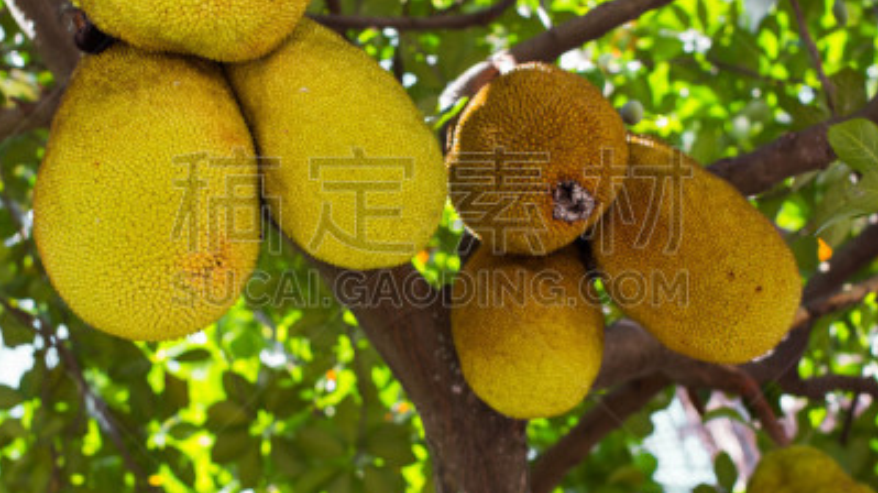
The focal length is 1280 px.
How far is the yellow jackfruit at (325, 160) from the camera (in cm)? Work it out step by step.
Opposite edges: (274, 50), (409, 263)
Physical size: about 24.4 cm
Size in pixels = sqrt((409 - 274)^2 + (263 - 50)^2) = 252 px
Distance from the camera = focal length * physical size / size in pixels = 1280 * 24.4 / 252 = 123.9 cm
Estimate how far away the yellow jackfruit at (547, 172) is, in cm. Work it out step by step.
Opposite edges: (536, 63), (536, 256)
Physical size: about 22.3 cm
Size in pixels = 256 - 63 = 193 px
Distance from the camera = focal length * physical size / size in pixels = 1280 * 22.3 / 193 = 147.9 cm
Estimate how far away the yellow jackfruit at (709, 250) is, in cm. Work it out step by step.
Opposite edges: (612, 202), (788, 333)
Physical size: about 26.3 cm
Size in pixels = sqrt((788 - 612)^2 + (333 - 202)^2) = 219 px
Distance from the camera = focal length * physical size / size in pixels = 1280 * 26.3 / 219 = 153.7 cm
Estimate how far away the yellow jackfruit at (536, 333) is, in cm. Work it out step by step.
Opposite edges: (527, 258), (527, 421)
Physical size: about 19.5 cm
Size in pixels = 421 - 258 = 163 px
Distance from the camera = focal length * physical size / size in pixels = 1280 * 19.5 / 163 = 153.1 cm
